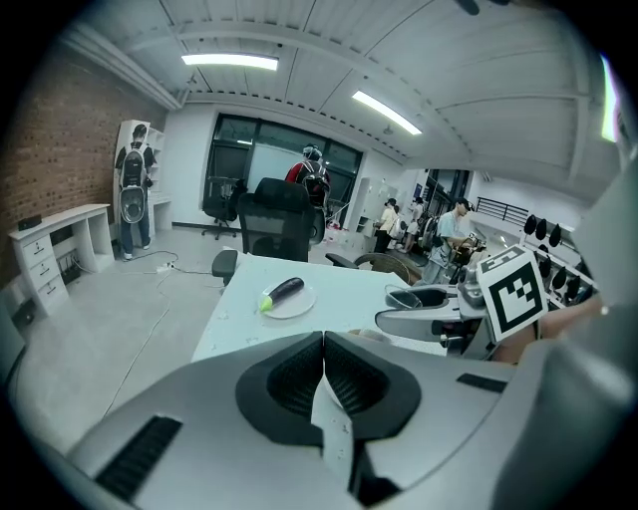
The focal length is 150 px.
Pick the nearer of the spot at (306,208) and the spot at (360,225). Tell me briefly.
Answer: It's the spot at (306,208).
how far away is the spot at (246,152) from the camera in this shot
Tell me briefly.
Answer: It's about 2.68 metres away.
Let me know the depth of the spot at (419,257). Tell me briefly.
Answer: The spot at (419,257) sits about 3.82 metres away.
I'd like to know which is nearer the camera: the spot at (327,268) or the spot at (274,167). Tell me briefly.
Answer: The spot at (327,268) is nearer the lens.
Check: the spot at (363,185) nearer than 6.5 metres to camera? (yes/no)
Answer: Yes.
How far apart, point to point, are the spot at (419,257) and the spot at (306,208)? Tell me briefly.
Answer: The distance is about 4.04 metres.
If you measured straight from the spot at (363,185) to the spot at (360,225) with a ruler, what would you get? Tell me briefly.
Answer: Approximately 0.93 metres.
